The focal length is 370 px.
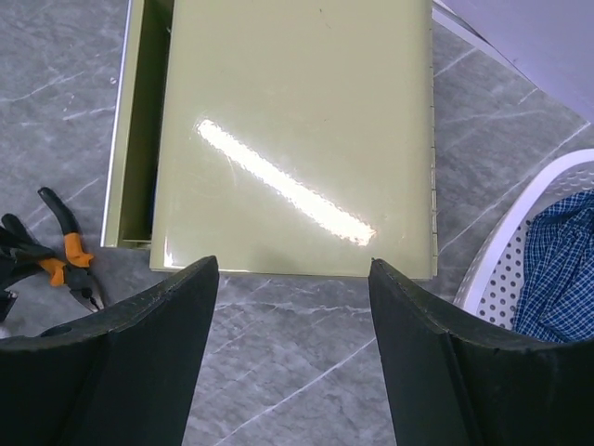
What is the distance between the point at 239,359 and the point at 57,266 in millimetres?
199

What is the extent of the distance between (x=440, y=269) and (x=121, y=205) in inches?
12.07

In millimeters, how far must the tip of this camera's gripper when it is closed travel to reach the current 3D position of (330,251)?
35

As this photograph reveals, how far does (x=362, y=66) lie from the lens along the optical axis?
0.626ft

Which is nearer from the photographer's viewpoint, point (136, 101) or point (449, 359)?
point (449, 359)

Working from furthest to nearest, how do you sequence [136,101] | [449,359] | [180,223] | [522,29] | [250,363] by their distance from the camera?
1. [522,29]
2. [250,363]
3. [136,101]
4. [180,223]
5. [449,359]

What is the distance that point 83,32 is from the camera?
0.403m

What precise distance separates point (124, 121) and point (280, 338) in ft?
0.804

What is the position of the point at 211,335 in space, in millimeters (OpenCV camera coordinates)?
(-92, 113, 359)

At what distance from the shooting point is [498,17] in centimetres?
40.6

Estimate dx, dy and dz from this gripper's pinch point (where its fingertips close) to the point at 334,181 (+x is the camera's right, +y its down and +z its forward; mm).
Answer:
(20, -38, 35)

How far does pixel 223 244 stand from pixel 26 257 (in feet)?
0.850

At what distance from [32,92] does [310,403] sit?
43.9 centimetres

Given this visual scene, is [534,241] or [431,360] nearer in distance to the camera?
[431,360]

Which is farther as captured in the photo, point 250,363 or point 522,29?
point 522,29

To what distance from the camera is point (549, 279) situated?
1.138 ft

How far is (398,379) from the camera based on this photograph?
0.330 feet

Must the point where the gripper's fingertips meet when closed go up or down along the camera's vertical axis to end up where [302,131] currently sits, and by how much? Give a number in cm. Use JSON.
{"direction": "up", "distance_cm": 6.5}

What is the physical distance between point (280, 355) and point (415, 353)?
0.295 m

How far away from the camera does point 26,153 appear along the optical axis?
38.2 centimetres

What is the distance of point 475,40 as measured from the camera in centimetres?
42.0

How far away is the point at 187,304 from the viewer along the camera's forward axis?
0.112 m

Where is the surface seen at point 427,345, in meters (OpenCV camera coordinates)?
(0.026, 0.026, 0.077)

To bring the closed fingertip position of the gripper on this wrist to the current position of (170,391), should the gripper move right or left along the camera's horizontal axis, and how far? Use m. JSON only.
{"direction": "left", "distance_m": 0.031}

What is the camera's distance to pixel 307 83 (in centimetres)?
19.2

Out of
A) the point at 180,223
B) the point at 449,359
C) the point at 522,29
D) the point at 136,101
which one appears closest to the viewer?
the point at 449,359

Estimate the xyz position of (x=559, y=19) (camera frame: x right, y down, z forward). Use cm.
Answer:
(26.1, -20.7, 37.0)
